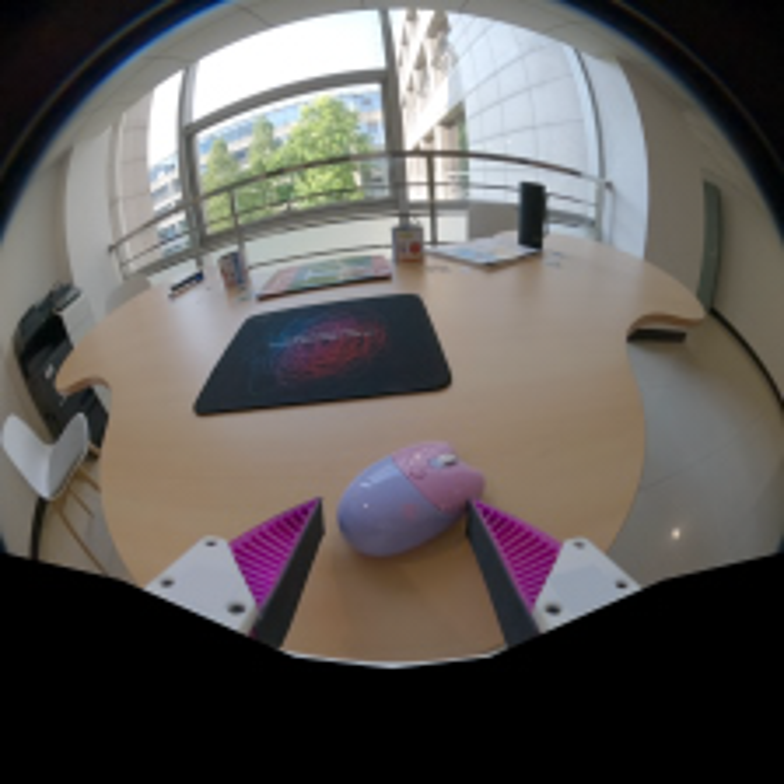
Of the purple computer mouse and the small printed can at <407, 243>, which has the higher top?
the small printed can
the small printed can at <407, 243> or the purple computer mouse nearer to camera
the purple computer mouse
